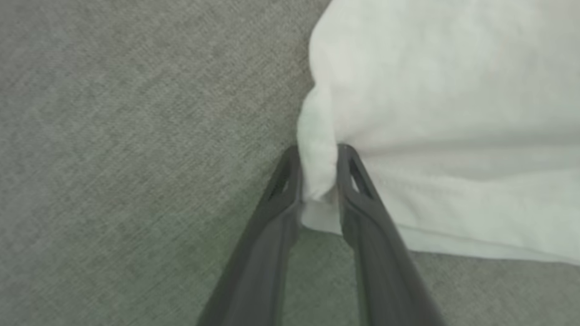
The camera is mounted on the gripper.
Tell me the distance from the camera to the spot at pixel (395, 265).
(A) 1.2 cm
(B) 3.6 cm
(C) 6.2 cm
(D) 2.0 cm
C
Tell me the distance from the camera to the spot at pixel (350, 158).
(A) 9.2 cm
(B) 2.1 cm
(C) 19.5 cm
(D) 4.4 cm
A
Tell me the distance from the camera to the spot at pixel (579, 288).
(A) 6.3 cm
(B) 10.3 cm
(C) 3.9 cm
B
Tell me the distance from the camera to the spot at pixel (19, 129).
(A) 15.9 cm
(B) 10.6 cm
B
